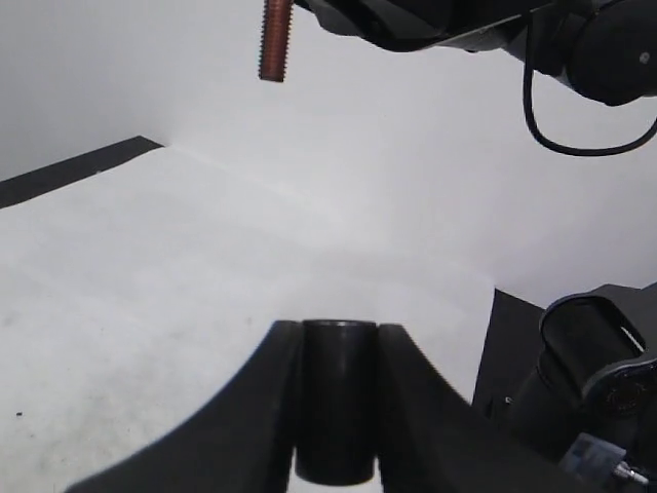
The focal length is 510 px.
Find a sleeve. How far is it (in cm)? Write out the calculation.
Location: (334, 412)
Edge pixels: (301, 402), (376, 403)
Span in the image = √((376 - 301)² + (403 - 402)²) = 75 px
Real span ≈ 1.6 cm
Depth = focal length × real span / span in the image = 510 × 1.6 / 75 = 10.9 cm
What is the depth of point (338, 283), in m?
0.652
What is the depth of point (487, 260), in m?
0.754
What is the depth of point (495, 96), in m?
0.651
